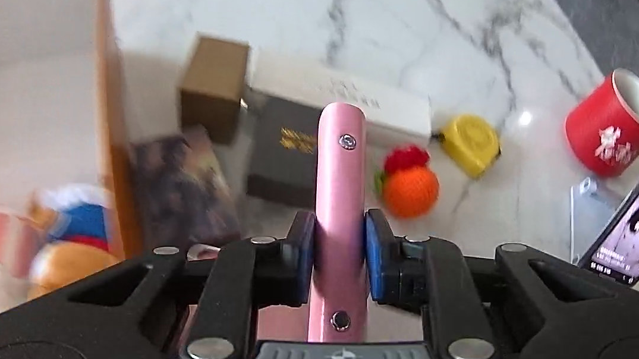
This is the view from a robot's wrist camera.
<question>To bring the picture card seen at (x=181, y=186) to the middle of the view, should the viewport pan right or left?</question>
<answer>left</answer>
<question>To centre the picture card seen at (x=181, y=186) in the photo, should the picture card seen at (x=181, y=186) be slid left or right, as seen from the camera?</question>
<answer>right</answer>
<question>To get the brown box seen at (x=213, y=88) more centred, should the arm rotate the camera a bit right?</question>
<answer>no</answer>
